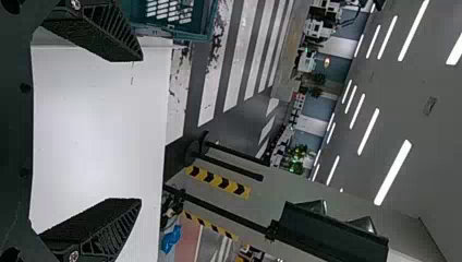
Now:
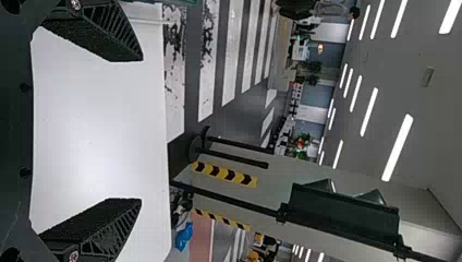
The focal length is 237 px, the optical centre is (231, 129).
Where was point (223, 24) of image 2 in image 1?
[233, 32]
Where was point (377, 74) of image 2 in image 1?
[380, 94]
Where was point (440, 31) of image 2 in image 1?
[447, 61]
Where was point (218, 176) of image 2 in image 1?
[212, 183]
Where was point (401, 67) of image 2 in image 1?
[405, 91]
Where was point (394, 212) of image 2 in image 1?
[384, 243]
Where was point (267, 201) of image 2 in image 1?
[258, 216]
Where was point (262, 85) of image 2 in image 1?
[265, 94]
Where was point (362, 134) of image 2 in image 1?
[359, 153]
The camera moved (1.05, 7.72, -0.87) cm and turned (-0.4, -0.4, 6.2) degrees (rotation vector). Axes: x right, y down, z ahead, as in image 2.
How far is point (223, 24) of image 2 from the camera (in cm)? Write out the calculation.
In image 1: (233, 32)
Lens distortion: small
Without the rotation = (233, 32) rotated by (0.4, 0.4, -6.2) degrees = (224, 30)
Disparity in y = 30 - 24 = 6 px, too small to triangulate
Estimated depth ≈ 287.5 cm
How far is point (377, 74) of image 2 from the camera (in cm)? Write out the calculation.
In image 1: (380, 94)
Lens distortion: small
Without the rotation = (380, 94) rotated by (0.4, 0.4, -6.2) degrees = (378, 76)
Disparity in y = 76 - 74 = 2 px, too small to triangulate
Estimated depth ≈ 588.5 cm
